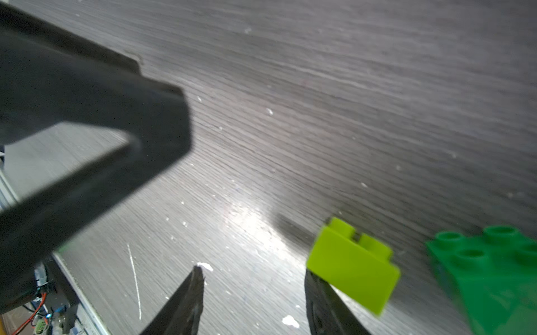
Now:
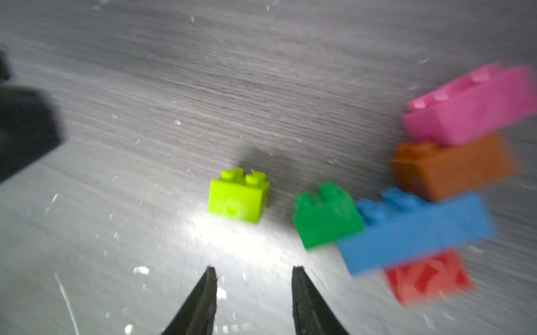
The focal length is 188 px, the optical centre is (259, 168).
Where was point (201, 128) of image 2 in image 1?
[298, 121]
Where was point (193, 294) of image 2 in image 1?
on the gripper
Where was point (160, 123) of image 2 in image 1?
[247, 110]
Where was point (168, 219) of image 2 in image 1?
[241, 220]
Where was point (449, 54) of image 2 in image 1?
out of view
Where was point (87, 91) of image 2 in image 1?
[175, 70]
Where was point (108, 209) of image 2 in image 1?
[180, 195]
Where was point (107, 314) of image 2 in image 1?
[167, 297]
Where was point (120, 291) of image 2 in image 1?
[181, 280]
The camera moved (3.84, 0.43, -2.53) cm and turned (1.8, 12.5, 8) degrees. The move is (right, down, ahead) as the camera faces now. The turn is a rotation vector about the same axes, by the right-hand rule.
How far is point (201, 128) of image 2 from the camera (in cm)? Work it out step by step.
Match in image 1: (298, 121)
Lens distortion: small
Corrected for the turn = (298, 121) rotated by (-1.8, -12.5, -8) degrees = (250, 126)
Parallax in x = 250 - 201 = 49 px
Pixels from centre = 250 - 259 = -9 px
Depth = (focal length * move right - pixels from centre * move ahead) / parallax = (188 * 3.84 - (-9) * (-2.53)) / 49 = (721.92 - 22.77) / 49 = 699.15 / 49 = 14.3 cm
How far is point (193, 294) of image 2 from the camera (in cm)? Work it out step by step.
Match in image 1: it moves with the camera, so can't triangulate
Estimated depth ≈ 7.7 cm
